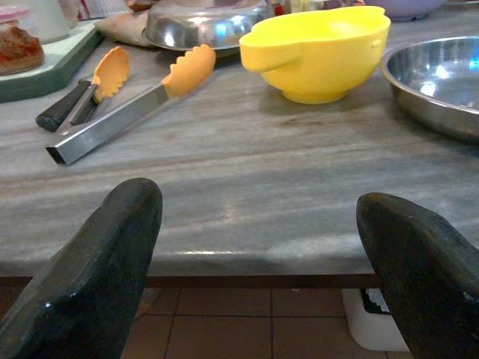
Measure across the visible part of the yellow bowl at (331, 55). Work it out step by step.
True span ≈ 10.0 cm
Edges: (243, 65), (384, 50)
Span in the image = √((384 − 243)² + (65 − 50)²) = 142 px
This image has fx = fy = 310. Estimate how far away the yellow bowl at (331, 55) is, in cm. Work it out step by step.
Distance from the camera = focal length × true span ÷ span in the image = 310 × 10.0 ÷ 142 = 21.8 cm
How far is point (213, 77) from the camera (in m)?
0.306
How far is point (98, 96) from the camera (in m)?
0.271
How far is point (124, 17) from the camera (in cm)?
46.3
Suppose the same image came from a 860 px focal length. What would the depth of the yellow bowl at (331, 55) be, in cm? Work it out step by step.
Distance from the camera = focal length × true span ÷ span in the image = 860 × 10.0 ÷ 142 = 60.6 cm
